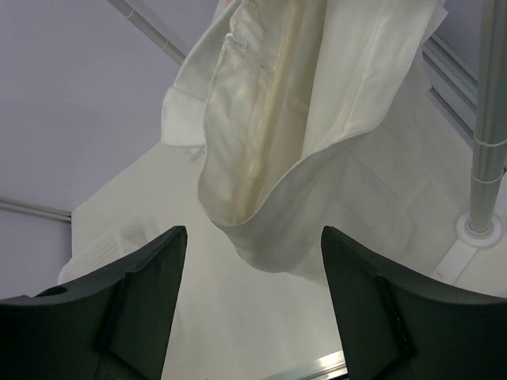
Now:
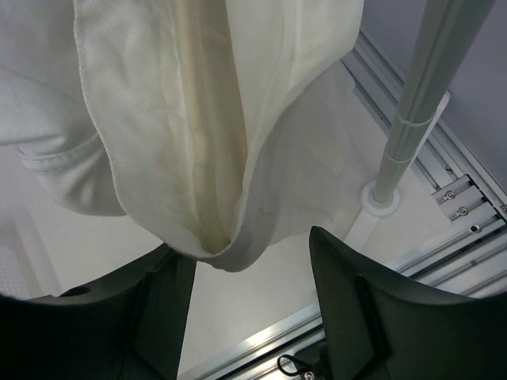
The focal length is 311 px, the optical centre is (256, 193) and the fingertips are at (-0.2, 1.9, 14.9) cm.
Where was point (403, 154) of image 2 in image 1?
[490, 174]
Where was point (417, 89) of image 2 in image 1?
[485, 109]
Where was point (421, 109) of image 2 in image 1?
[494, 129]
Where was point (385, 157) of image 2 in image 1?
[472, 180]
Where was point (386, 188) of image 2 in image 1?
[478, 214]
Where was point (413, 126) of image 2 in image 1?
[490, 146]
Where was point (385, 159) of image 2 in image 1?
[473, 182]
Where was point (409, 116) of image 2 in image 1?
[484, 137]
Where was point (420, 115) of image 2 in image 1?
[495, 135]
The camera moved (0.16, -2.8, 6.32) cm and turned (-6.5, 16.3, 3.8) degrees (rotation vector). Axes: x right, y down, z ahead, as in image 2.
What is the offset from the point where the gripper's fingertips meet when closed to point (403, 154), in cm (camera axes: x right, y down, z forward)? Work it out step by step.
Same point in image 1: (490, 174)
Lens distortion: small, but there's too little parallax to triangulate reliably
Estimated depth ≈ 23.1 cm
Right of the camera = (x - centre x) · depth / focal length = (403 - 256) · 23.1 / 311 = 10.9 cm
Down from the camera = (y - centre y) · depth / focal length = (154 - 193) · 23.1 / 311 = -2.9 cm
Offset = (right, down, depth) - fingertips = (10.9, -2.9, 23.1) - (-0.2, 1.9, 14.9) = (11.1, -4.8, 8.2) cm
Would closing now pinch that exact spot? no
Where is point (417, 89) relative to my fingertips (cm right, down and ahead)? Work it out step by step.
Same point in image 1: (485, 109)
Lens distortion: small
Corrected for the turn = (485, 109) rotated by (6.5, -16.3, -3.8) degrees = (369, 74)
Shift in x = 369 - 417 = -48 px
Pixels from centre = 369 - 256 = 113 px
Depth = (focal length · move right - pixels from centre · move ahead) / shift = (311 · 0.16 - 113 · 6.32) / (-48) = (49.76 - 714.16) / (-48) = -664.4 / (-48) = 13.8 cm
Right of the camera = (x - centre x) · depth / focal length = (417 - 256) · 13.8 / 311 = 7.1 cm
Down from the camera = (y - centre y) · depth / focal length = (89 - 193) · 13.8 / 311 = -4.6 cm
Offset = (right, down, depth) - fingertips = (7.1, -4.6, 13.8) - (-0.2, 1.9, 14.9) = (7.3, -6.5, -1.1) cm
Would closing now pinch that exact spot? no
